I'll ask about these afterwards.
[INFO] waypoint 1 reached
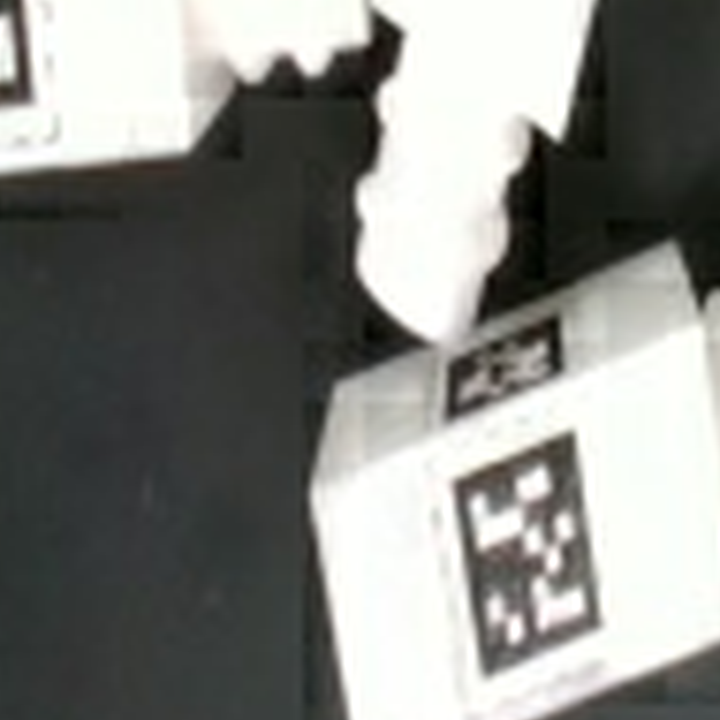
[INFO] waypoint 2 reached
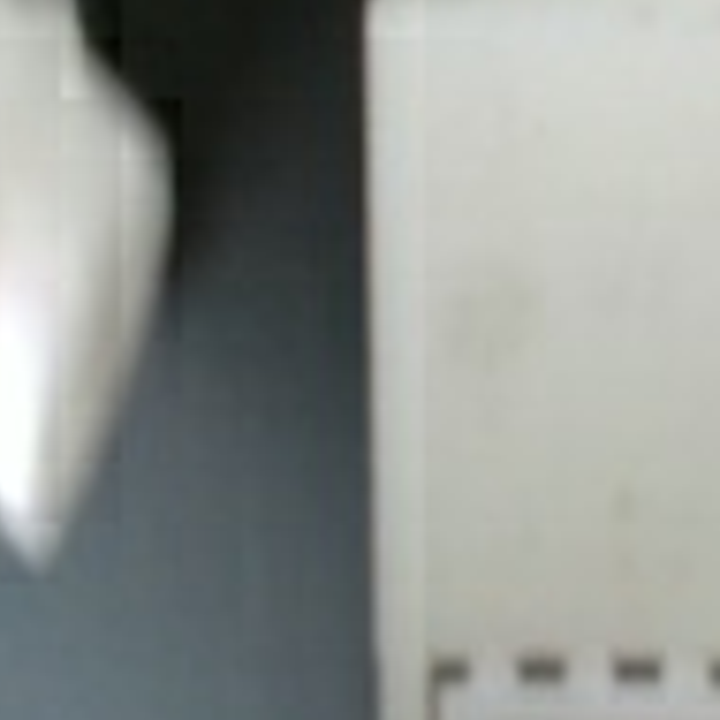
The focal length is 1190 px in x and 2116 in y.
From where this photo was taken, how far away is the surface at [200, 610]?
4.8 in
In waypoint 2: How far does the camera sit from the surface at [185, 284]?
4.6 in
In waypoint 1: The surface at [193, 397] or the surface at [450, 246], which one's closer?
the surface at [450, 246]
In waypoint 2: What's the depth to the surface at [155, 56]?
4.5 in
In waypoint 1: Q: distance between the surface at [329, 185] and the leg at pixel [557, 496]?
2.1 in
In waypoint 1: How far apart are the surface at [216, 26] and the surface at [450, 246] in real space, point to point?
1.5 in
